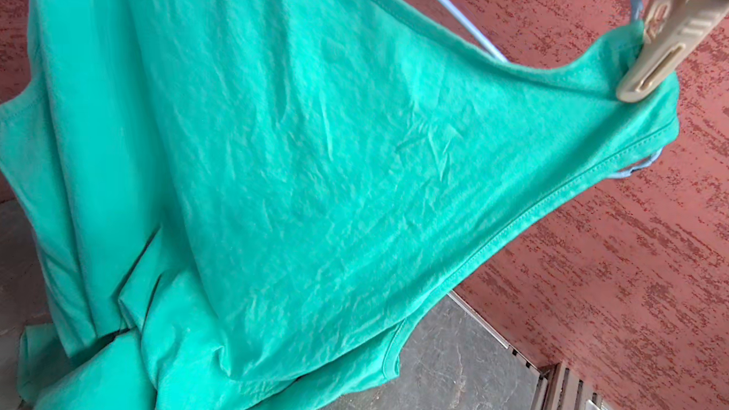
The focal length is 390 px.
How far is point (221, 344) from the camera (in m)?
0.336
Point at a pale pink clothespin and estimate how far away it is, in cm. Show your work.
Pixel: (671, 40)
Opposite edges: (642, 12), (703, 39)
Size in the image = √((703 - 642)² + (39 - 12)²) = 67 px
Physical size ≈ 2.8 cm
Distance from the camera = focal length · physical size / size in the image = 390 · 2.8 / 67 = 16.3 cm
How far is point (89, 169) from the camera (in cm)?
26.1
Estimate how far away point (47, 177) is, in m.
0.264
